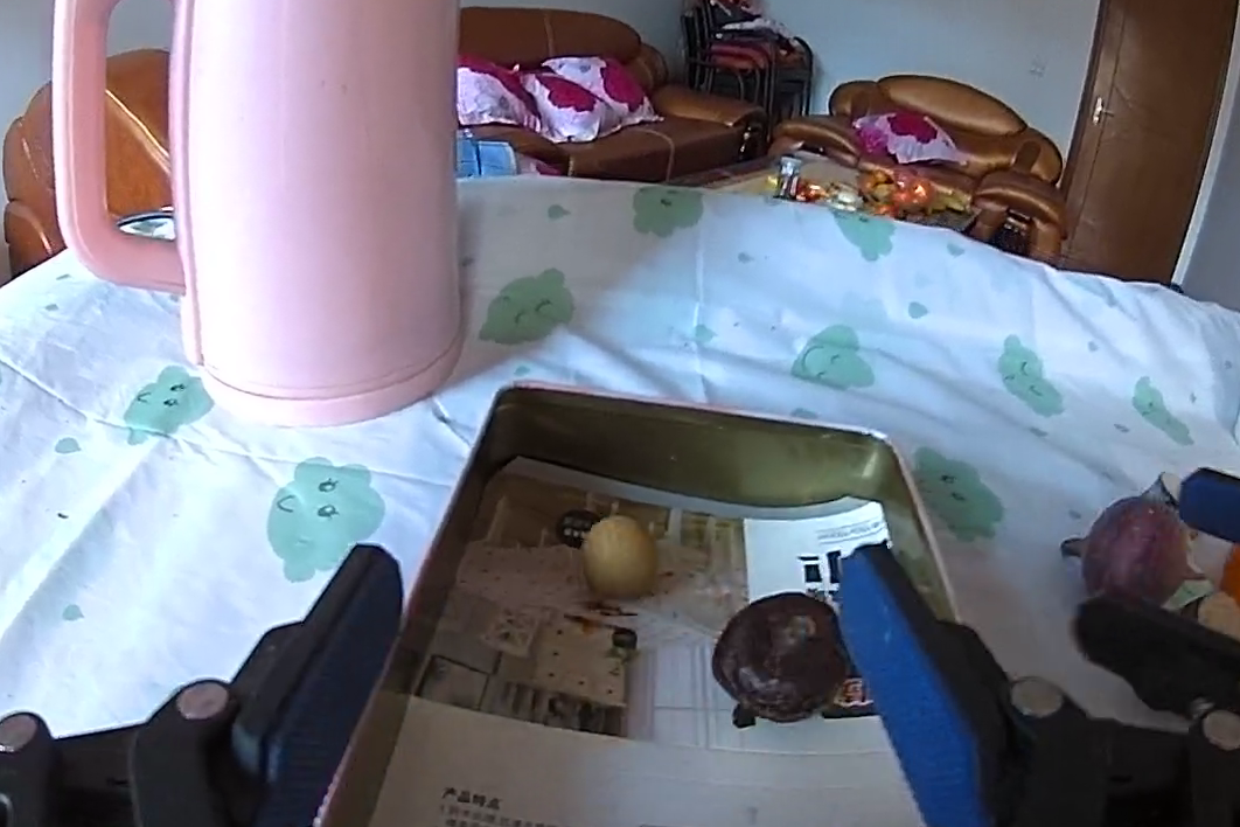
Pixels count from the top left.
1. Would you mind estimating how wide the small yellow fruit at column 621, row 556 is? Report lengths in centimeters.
Somewhere near 2.4 centimeters.
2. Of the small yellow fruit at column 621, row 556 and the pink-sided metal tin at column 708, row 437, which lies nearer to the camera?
It's the small yellow fruit.
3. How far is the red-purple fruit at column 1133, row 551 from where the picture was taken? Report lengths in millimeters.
I'd say 216 millimeters.
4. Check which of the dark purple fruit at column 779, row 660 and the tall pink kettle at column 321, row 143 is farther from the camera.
The farther one is the tall pink kettle.
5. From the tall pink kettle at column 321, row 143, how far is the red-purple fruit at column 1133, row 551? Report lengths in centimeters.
Approximately 35.3 centimeters.
